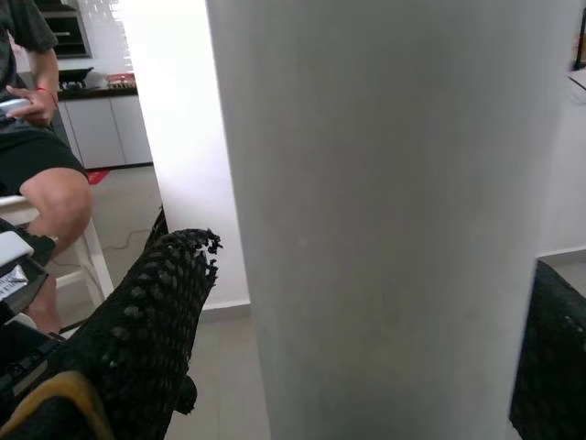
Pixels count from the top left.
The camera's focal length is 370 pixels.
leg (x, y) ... x=385, y=212
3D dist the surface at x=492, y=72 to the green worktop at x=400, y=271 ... not in this picture
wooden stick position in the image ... wooden stick not found
